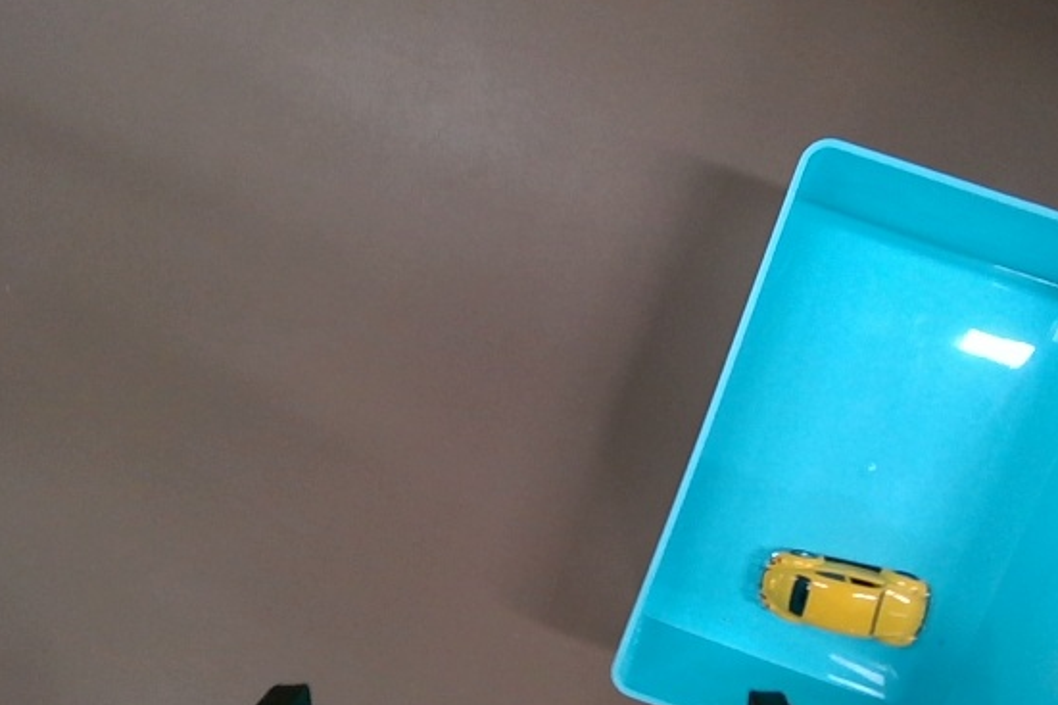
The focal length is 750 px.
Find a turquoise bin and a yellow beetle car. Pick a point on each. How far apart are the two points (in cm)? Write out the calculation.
Turquoise bin: at (953, 404), depth: about 47.8 cm
Yellow beetle car: at (830, 592), depth: about 46.8 cm
Gap across the image: about 14.5 cm
Depth gap = 47.8 - 46.8 = 1.0 cm
Total distance = sqrt(gap across the image^2 + depth gap^2) = sqrt(14.5^2 + 1.0^2) = 14.5 cm
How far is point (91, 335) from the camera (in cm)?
53.9
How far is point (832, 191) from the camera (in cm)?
44.5
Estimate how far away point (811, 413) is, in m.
0.489
